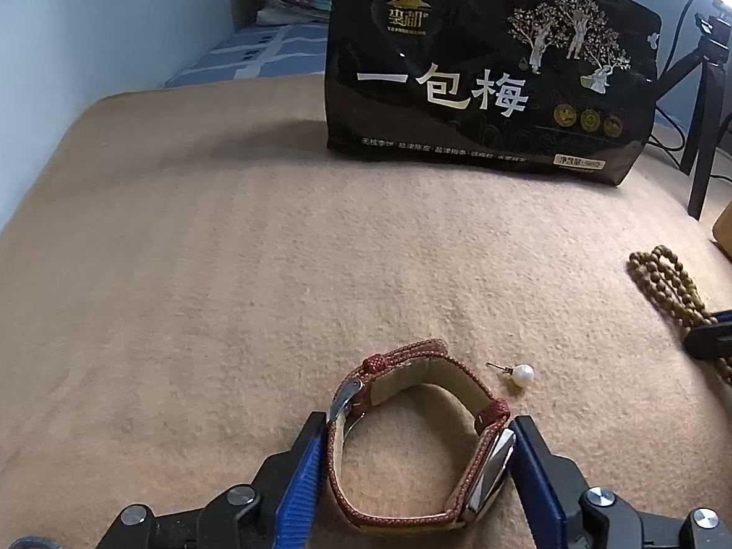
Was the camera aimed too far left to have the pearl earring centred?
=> Yes.
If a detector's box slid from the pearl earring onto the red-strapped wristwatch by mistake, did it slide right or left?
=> Left.
